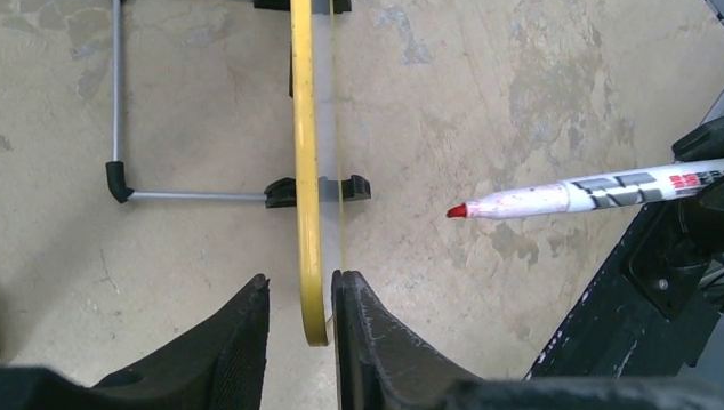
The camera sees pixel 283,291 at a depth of 33.1 cm.
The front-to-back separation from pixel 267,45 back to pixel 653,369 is 7.5 cm.
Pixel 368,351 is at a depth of 8.7 cm.
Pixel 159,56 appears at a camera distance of 32.5 cm.
